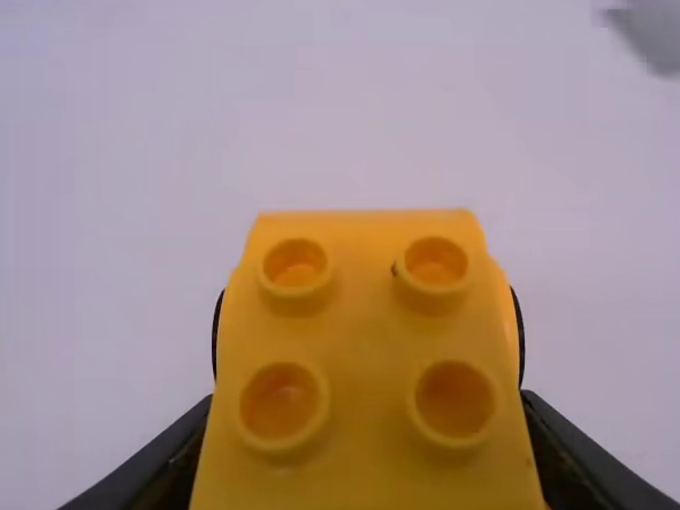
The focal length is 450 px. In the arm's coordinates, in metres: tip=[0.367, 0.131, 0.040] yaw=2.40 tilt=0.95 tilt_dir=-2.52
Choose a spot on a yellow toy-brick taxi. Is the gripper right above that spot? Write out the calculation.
Yellow toy-brick taxi: at (368, 354)
Where the gripper would land: (372, 419)
Gap right in the picture ≈ -0.010 m
Gap up in the picture ≈ 0.004 m
Picture right, in the arm's axes = (cos(yaw), sin(yaw)) = (cos(2.40), sin(2.40)) = (-0.737, 0.675)
Picture up, in the arm's axes = (-sin(yaw), cos(yaw)) = (-0.675, -0.737)
Move = gap right × picture right + gap up × picture up = -0.010 × (-0.737, 0.675) + 0.004 × (-0.675, -0.737) = (0.005, -0.010) m
Target = tip + move = (0.367, 0.131) + (0.005, -0.010) = (0.372, 0.121) m
Distance to move = √(0.005² + (-0.010)²) = 0.011 m
Lined up (within 0.02 m)? 0.011 < 0.02, so yes
